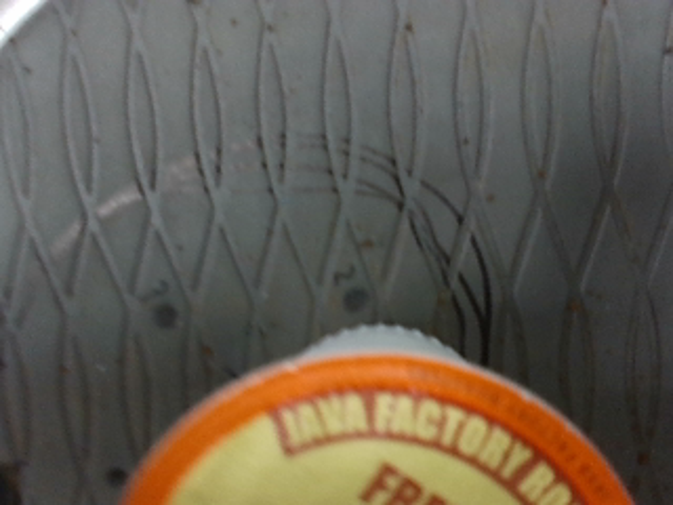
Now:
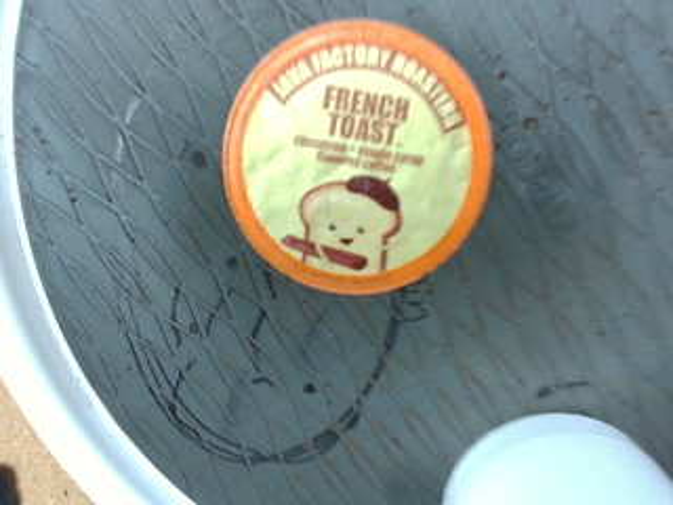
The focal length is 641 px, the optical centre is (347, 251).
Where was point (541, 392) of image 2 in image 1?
out of view
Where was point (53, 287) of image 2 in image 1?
out of view
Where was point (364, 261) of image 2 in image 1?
out of view
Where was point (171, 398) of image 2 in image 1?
out of view
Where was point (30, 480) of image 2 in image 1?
out of view
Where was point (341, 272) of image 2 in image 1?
out of view
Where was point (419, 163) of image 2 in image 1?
out of view
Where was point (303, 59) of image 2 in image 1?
moved
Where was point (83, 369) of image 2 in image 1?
out of view
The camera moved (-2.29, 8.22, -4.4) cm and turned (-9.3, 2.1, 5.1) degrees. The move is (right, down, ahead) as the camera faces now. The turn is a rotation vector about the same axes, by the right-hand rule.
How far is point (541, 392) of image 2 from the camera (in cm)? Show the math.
Same point in image 1: out of view, so can't triangulate
Estimated depth ≈ 18.2 cm
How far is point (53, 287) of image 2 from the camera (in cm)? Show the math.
Same point in image 1: out of view, so can't triangulate
Estimated depth ≈ 17.2 cm
